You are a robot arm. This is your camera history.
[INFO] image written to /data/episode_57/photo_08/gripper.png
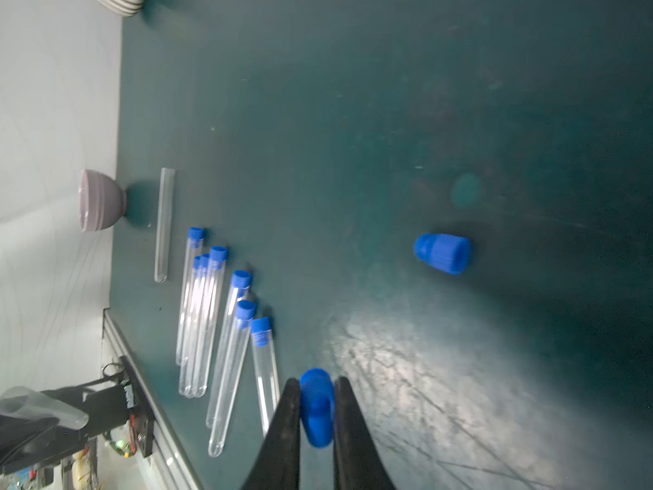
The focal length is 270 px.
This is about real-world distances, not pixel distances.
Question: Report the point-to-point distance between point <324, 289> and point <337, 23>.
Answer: Roughly 167 mm

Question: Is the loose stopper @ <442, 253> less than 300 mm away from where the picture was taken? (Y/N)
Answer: Y

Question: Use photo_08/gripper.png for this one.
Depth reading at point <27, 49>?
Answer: Roughly 482 mm

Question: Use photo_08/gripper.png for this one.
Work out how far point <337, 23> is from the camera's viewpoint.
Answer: Roughly 182 mm

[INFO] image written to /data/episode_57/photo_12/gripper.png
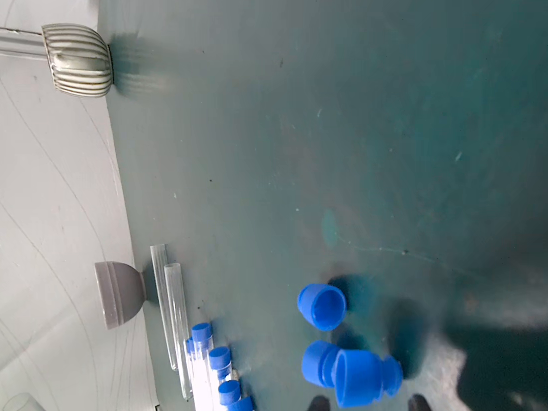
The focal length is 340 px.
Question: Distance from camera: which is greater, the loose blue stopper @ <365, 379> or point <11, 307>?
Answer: Point <11, 307>

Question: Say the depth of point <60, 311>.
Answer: Roughly 772 mm

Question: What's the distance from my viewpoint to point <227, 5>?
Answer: Roughly 209 mm

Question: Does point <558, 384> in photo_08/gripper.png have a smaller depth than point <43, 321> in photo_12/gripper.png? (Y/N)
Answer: Y

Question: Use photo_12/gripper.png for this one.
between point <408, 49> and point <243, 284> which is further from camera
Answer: Point <243, 284>

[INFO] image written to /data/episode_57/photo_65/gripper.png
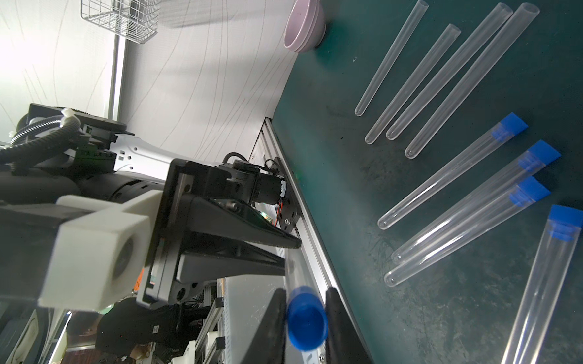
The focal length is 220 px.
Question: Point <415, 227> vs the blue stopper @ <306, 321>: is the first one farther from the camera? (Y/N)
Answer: Y

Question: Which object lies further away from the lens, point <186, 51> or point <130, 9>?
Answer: Point <186, 51>

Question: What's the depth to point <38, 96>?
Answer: Roughly 543 mm

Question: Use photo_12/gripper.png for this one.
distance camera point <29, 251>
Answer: Roughly 765 mm

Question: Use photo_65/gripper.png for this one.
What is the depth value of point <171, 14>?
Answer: Roughly 517 mm

